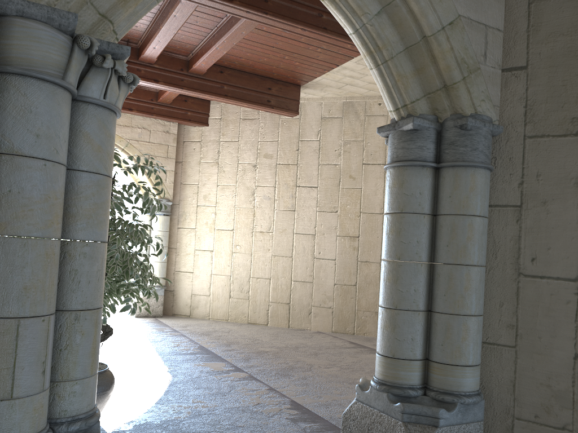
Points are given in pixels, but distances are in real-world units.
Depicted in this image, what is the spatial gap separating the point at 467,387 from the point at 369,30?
1.70m

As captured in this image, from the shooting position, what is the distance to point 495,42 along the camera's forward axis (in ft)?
7.95

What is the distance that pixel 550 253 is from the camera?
7.68 feet

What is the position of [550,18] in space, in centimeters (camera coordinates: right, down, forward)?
(125, -106, 240)

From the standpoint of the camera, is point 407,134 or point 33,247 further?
point 407,134

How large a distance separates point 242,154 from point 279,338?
9.38 feet

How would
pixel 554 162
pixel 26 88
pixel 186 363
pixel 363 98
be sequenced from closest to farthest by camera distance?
pixel 26 88 < pixel 554 162 < pixel 186 363 < pixel 363 98

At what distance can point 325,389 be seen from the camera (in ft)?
13.0

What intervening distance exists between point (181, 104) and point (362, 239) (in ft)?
11.0

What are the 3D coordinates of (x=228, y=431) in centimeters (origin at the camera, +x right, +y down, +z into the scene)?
(-35, 112, 293)

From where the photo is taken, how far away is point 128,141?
7228 millimetres

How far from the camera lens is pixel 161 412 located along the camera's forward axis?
3.18 meters

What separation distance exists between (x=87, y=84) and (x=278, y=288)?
5.74 metres

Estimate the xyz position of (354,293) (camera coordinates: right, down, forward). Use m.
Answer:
(0.91, 0.74, 6.93)

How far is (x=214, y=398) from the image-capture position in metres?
3.55

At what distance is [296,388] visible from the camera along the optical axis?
12.9 ft

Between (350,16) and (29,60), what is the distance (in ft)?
4.62

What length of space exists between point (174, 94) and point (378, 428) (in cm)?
570

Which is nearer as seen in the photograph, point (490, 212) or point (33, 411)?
point (33, 411)

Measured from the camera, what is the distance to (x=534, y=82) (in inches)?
95.5

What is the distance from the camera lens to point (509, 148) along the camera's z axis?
8.09 feet

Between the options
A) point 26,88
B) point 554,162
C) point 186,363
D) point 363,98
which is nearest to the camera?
point 26,88

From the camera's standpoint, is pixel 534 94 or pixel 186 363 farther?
pixel 186 363
